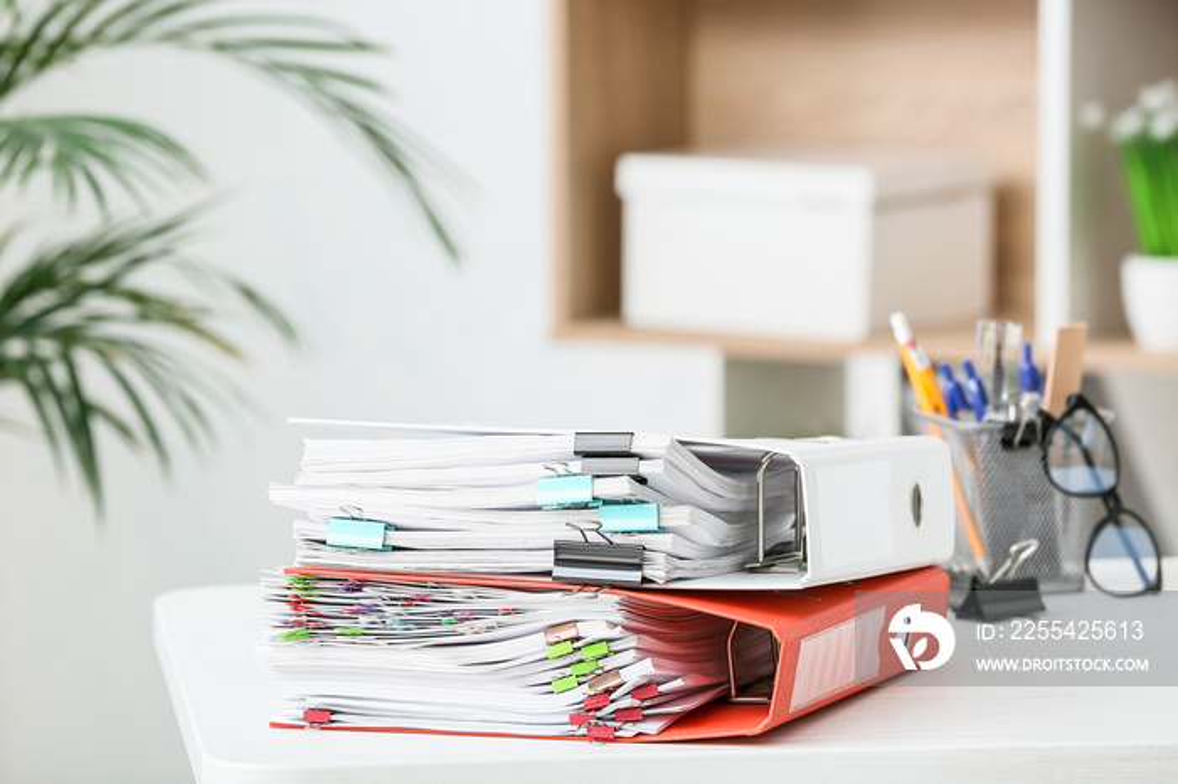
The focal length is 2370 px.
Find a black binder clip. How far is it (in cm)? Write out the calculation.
Position in the image: (1005, 589)
Edge pixels: (968, 619), (1037, 549)
Apparent span = sqrt((1037 - 968)^2 + (619 - 549)^2) = 98 px
Real span: about 5.8 cm
Distance from the camera = focal length * real span / apparent span = 2370 * 5.8 / 98 = 140.3 cm
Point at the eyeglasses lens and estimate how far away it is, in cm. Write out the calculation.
Position in the image: (1081, 455)
Edge pixels: (1072, 413), (1091, 493)
Apparent span = sqrt((1091 - 1072)^2 + (493 - 413)^2) = 82 px
Real span: about 5.0 cm
Distance from the camera = focal length * real span / apparent span = 2370 * 5.0 / 82 = 144.5 cm
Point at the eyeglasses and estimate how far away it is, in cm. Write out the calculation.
Position in the image: (1094, 478)
Edge pixels: (1067, 401), (1140, 593)
Apparent span = sqrt((1140 - 1067)^2 + (593 - 401)^2) = 205 px
Real span: about 12.4 cm
Distance from the camera = focal length * real span / apparent span = 2370 * 12.4 / 205 = 143.4 cm
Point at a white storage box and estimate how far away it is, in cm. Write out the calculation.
Position in the image: (801, 243)
Edge pixels: (623, 243), (990, 239)
Apparent span = sqrt((990 - 623)^2 + (243 - 239)^2) = 367 px
Real span: about 35.6 cm
Distance from the camera = focal length * real span / apparent span = 2370 * 35.6 / 367 = 229.9 cm
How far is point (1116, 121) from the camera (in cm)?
214.5
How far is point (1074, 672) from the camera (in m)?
1.27
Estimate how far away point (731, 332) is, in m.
2.33
